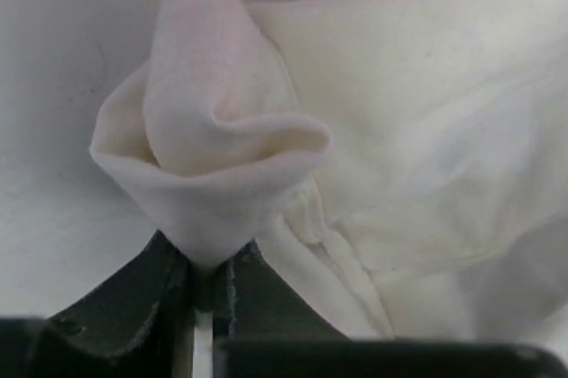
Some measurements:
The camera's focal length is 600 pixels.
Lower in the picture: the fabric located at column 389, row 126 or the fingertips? The fingertips are lower in the picture.
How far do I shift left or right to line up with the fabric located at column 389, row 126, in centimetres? Roughly 4.1 cm to the right for the fabric located at column 389, row 126.
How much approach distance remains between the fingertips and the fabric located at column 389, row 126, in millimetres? That'd be 12 mm.
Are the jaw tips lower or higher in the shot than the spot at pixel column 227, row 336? In the shot, the jaw tips appear higher than the spot at pixel column 227, row 336.
